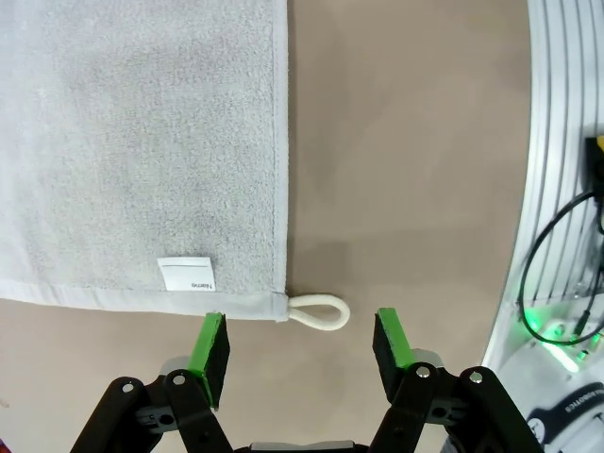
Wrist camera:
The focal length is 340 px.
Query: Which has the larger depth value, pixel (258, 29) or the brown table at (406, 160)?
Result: My answer is the brown table at (406, 160).
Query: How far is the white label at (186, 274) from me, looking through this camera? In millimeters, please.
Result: That's 194 mm.
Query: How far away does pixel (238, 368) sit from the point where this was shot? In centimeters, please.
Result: Maybe 22.1 cm.
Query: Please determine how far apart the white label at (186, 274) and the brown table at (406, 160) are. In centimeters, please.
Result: Roughly 14.0 cm.
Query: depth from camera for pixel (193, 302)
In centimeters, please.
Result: Pixel (193, 302) sits about 20.1 cm away.
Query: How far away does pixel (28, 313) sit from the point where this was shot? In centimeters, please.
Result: Somewhere near 20.7 cm.
